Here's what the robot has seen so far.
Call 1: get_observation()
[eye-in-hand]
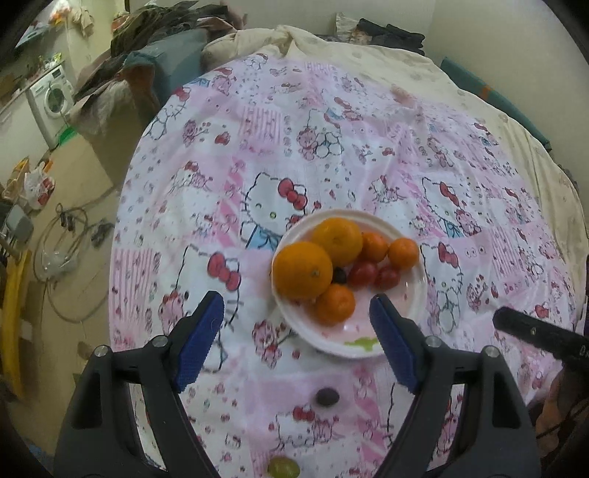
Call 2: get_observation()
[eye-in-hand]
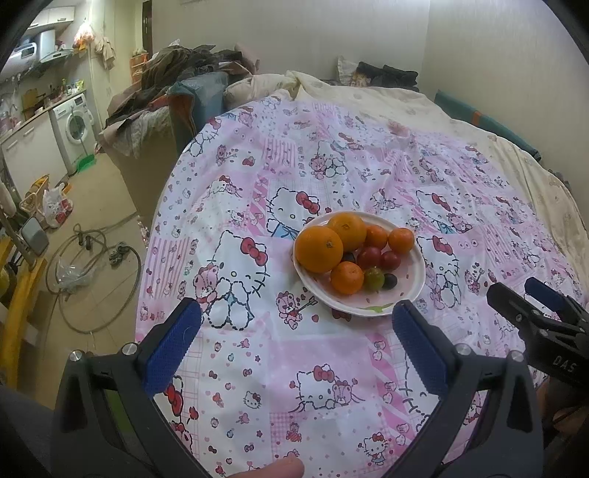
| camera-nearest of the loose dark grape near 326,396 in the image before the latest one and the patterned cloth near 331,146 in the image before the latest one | the loose dark grape |
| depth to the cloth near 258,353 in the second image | 21.6 cm |
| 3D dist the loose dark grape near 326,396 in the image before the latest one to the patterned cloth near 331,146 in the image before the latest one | 37.9 cm |
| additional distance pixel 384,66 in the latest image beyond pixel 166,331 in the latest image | 117.5 cm |
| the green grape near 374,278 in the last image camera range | 28.9 cm |
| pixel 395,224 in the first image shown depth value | 33.2 cm |
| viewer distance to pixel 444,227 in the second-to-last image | 33.3 cm |
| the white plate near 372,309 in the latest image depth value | 26.0 cm |
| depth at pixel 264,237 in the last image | 33.4 cm |
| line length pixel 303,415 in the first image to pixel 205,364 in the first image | 11.4 cm |
